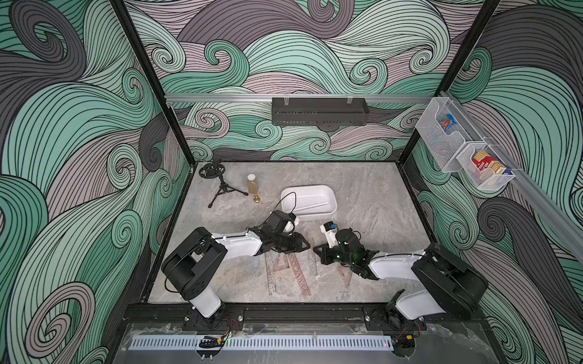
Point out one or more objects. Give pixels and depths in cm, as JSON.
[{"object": "amber bottle white cap", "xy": [253, 181], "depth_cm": 103.6}, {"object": "black base rail", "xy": [232, 314], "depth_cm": 75.1}, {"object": "small black tripod", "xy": [211, 170], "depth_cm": 87.4}, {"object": "blue packet in bin", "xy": [449, 120], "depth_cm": 84.8}, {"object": "red card boxes", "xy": [482, 160], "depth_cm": 67.3}]
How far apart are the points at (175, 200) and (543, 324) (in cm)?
137.4
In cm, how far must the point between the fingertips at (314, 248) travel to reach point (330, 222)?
14.5
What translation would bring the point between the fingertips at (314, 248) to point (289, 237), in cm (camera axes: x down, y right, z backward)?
-6.9, -10.2, 9.8
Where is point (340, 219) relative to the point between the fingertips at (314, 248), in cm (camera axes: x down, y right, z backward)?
-9.8, 13.5, -11.0
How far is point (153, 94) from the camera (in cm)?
93.5
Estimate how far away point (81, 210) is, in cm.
60.1
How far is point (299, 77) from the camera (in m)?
0.918
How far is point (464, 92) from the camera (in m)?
0.845
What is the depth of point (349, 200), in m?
1.075
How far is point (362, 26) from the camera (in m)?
0.785
